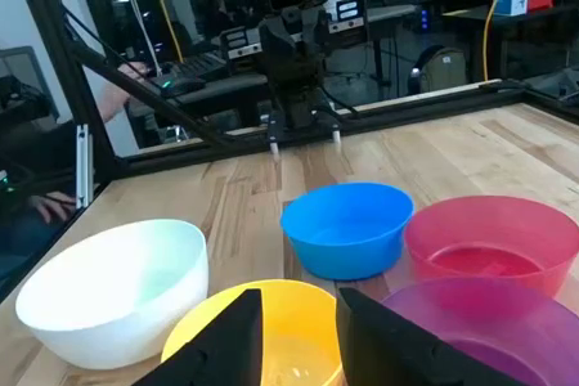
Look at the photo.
How far forward until the jaws are level with the blue bowl located at 344,220?
0.32 metres.
How far forward until the jaws are level with the yellow bowl located at 301,375?
0.13 metres.
How far forward until the jaws are level with the larger white bowl located at 107,297?
0.25 metres.
Determine the left-right offset of the blue bowl located at 344,220 from the fingertips.
0.07 metres to the right.
